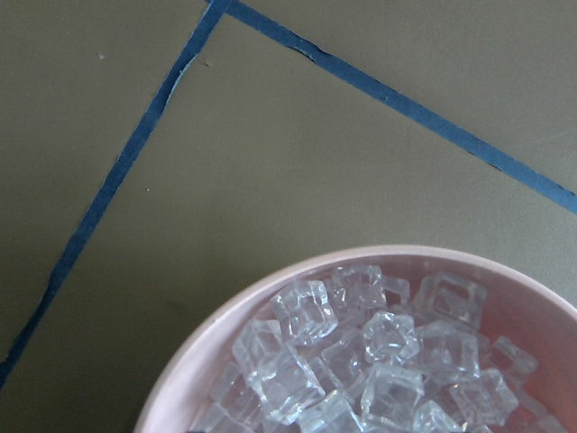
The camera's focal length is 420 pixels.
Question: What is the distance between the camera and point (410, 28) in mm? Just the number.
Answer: 249

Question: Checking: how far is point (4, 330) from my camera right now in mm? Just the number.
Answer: 253

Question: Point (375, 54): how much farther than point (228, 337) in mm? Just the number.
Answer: 51

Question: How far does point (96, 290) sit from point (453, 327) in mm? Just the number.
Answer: 201

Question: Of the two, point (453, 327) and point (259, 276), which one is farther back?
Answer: point (259, 276)

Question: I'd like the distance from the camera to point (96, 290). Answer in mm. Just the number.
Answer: 252

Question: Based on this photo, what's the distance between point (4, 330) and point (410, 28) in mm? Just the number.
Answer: 306

